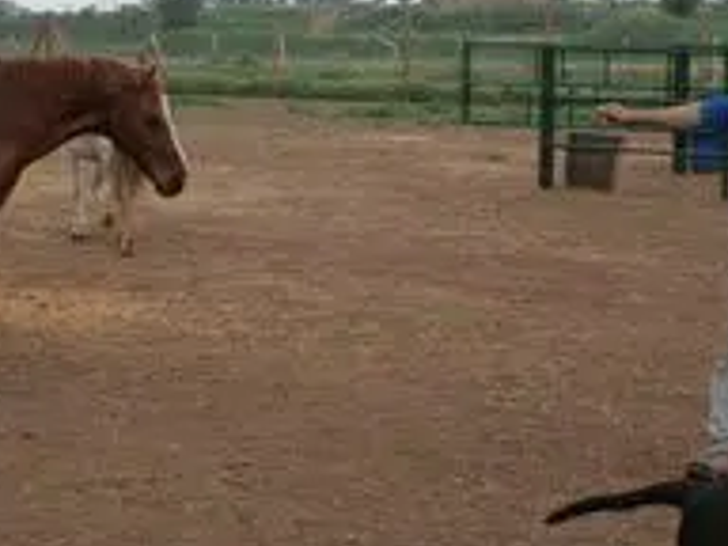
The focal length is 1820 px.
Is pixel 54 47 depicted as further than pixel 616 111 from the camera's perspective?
Yes

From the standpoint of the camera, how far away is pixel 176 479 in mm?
6748

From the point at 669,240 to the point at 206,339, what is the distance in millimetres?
5727

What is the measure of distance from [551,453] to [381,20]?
215 ft

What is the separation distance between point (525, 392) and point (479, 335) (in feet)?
5.04

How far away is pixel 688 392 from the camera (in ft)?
27.8

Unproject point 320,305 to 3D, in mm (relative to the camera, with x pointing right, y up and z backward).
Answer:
(-262, -191, -10846)

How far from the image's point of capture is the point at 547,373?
8.87m

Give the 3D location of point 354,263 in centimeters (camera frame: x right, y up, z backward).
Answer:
(-7, 7, -1270)

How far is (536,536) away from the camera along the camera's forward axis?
6.08m

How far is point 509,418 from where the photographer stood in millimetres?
7856

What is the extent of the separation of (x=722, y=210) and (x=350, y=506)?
10.8m

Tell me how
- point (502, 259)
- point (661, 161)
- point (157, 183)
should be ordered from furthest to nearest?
point (661, 161) > point (502, 259) > point (157, 183)

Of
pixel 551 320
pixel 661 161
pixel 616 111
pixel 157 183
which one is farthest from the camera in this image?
pixel 661 161

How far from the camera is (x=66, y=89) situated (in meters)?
8.68

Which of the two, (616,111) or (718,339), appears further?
(718,339)

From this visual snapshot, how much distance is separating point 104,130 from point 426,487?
3011 millimetres

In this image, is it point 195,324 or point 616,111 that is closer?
point 616,111

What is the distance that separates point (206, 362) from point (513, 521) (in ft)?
10.2

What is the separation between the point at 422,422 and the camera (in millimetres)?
7761

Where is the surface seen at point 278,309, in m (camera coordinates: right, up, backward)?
(-0.50, -0.21, -10.69)

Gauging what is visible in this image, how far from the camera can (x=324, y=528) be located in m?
6.12

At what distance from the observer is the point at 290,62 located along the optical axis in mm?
51137
